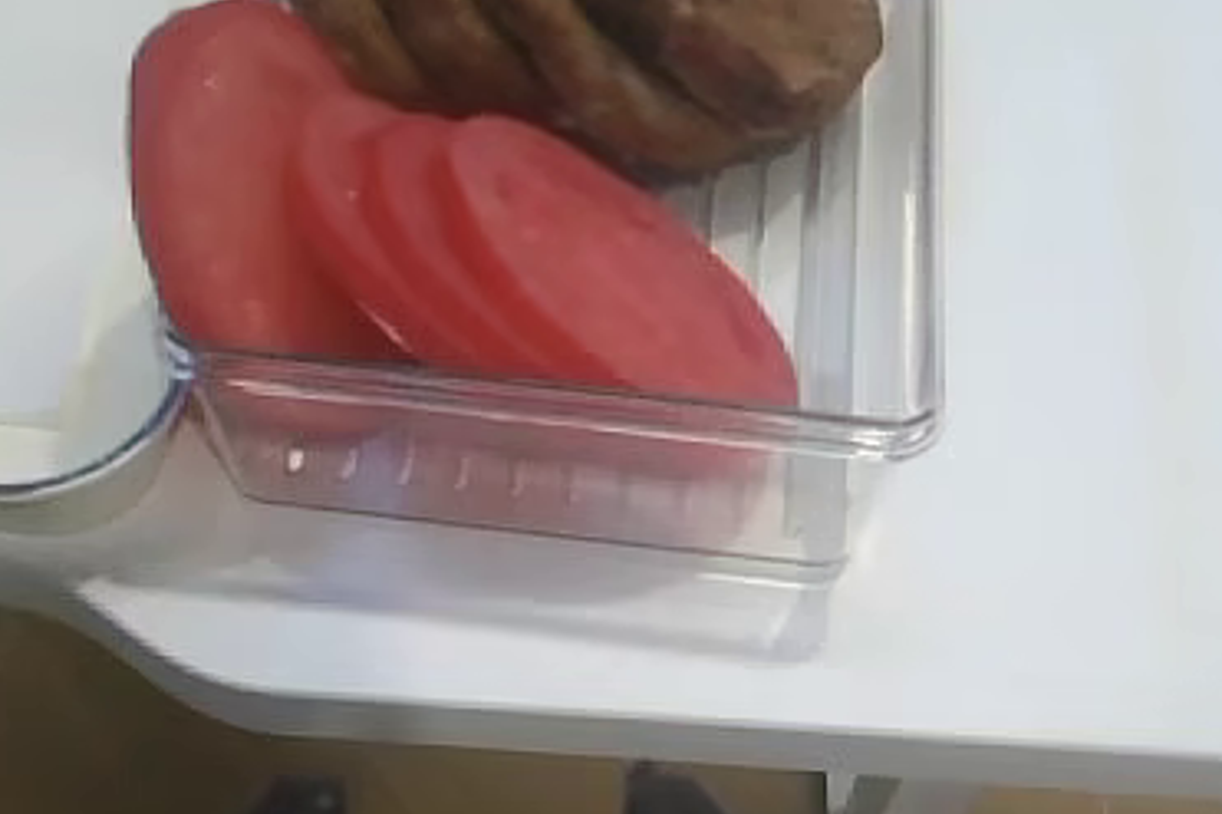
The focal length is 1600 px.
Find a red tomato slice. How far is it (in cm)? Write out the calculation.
Position in the image: (228, 74)
Edges: (215, 5), (274, 349)
Size in the image = √((274 - 215)² + (349 - 5)²) = 349 px
True size ≈ 6.4 cm
Distance = focal length · true size / size in the image = 1600 · 6.4 / 349 = 29.3 cm
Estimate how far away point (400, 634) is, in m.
0.300
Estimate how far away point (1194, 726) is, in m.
0.292
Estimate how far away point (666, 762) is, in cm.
31.1
